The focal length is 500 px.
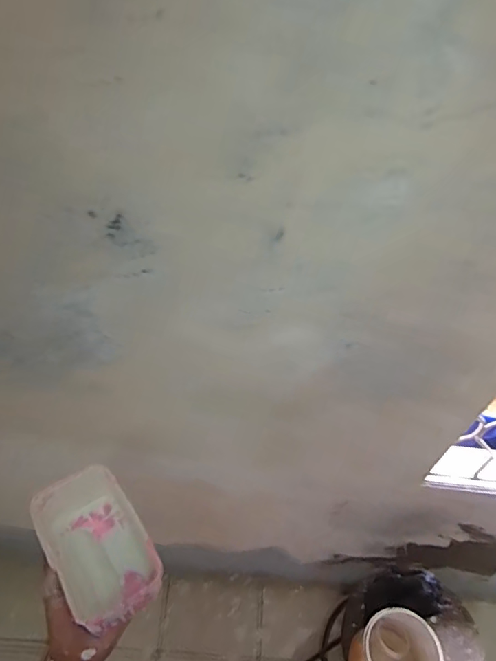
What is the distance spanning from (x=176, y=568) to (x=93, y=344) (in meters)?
1.105

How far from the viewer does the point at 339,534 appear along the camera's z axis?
1.308 m

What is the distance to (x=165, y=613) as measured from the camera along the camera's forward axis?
5.062 ft

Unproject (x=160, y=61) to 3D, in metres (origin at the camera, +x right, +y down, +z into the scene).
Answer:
(-0.078, -0.239, 0.441)

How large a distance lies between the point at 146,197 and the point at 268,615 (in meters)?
1.484

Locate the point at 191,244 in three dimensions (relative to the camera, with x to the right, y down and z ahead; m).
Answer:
(-0.068, -0.104, 0.595)

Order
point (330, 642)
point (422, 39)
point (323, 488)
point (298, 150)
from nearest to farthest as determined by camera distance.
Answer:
1. point (422, 39)
2. point (298, 150)
3. point (323, 488)
4. point (330, 642)

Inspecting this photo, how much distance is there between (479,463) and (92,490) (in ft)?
2.594

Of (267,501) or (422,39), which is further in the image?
(267,501)

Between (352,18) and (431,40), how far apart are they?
7.0 cm

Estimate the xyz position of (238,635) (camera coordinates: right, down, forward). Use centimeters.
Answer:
(-2.8, 93.5, 152.1)

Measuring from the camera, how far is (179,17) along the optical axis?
41.5cm

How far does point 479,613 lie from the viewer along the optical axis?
5.895 feet

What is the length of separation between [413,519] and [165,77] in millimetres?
1145

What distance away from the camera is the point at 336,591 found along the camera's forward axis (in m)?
1.588

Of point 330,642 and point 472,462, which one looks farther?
point 330,642

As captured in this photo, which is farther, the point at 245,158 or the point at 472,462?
the point at 472,462

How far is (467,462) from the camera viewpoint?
1.063m

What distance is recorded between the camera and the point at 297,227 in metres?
0.574

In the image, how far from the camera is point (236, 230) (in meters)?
0.575

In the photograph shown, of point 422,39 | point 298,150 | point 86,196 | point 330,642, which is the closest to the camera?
point 422,39

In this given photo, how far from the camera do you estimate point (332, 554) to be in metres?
1.413

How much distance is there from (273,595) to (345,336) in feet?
4.021
